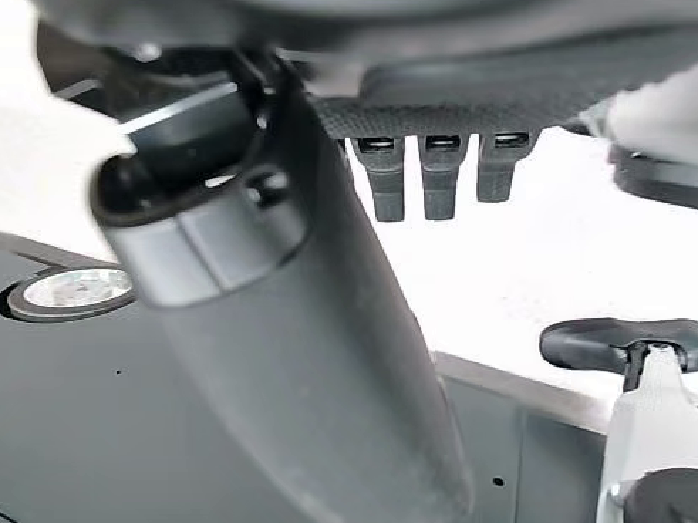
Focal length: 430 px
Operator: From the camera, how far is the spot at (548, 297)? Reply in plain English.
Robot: Maybe 20.4 inches.
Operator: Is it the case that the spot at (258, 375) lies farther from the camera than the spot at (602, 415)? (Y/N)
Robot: N
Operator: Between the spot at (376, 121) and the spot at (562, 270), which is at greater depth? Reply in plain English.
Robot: The spot at (562, 270), it's more distant.
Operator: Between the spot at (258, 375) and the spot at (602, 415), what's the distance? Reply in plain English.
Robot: I get 23.9 inches.
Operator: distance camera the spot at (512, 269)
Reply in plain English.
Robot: Somewhere near 20.7 inches.
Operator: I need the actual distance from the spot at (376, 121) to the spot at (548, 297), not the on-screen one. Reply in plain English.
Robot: Approximately 19.8 inches.
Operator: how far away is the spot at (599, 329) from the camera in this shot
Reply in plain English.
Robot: It's about 19.9 inches away.
